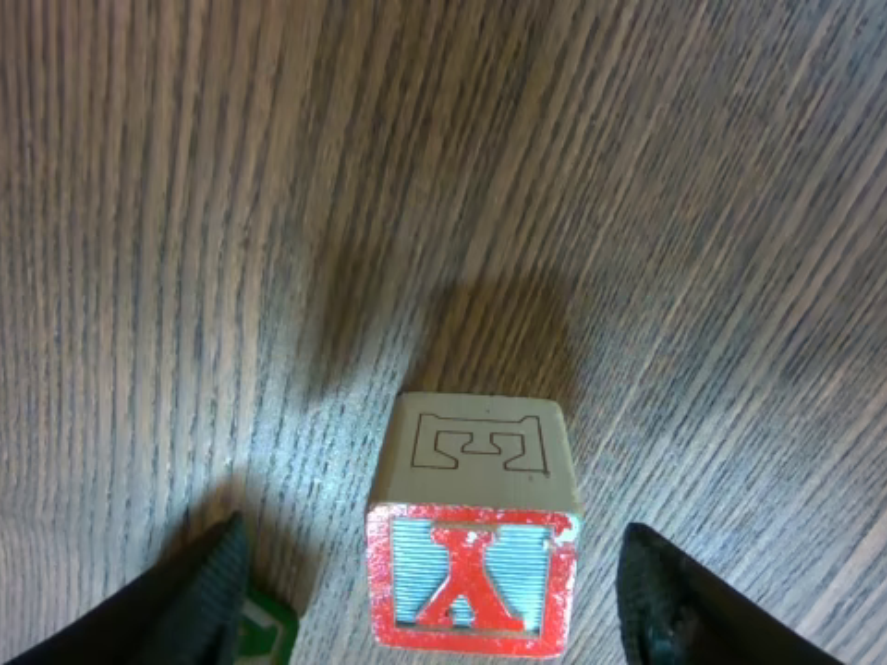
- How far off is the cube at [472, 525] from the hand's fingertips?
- Approximately 1.7cm.
